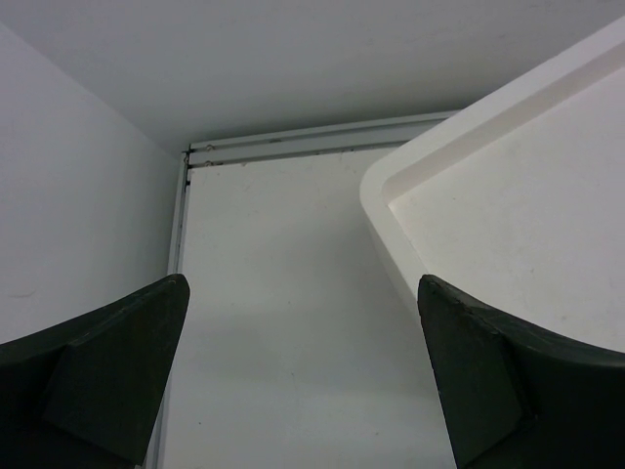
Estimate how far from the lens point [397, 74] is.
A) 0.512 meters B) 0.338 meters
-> A
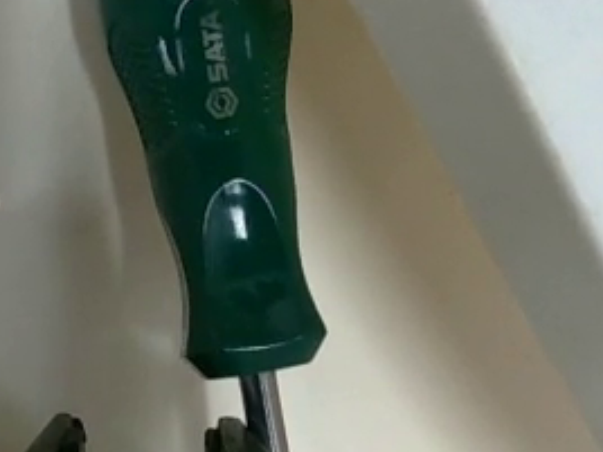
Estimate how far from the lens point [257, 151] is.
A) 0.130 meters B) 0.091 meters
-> A
